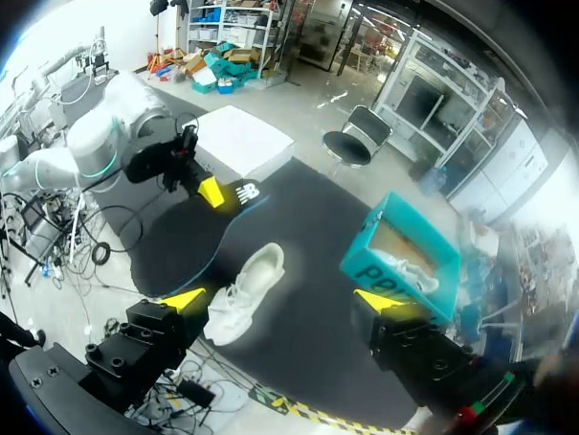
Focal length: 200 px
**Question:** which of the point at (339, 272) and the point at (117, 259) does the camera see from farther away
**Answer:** The point at (117, 259).

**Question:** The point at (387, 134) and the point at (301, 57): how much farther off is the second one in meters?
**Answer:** 3.06 meters.

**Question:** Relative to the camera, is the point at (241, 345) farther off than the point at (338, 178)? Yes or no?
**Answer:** No.

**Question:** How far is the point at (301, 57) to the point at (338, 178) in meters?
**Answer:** 4.60 meters.

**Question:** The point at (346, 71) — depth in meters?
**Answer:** 4.63 meters.

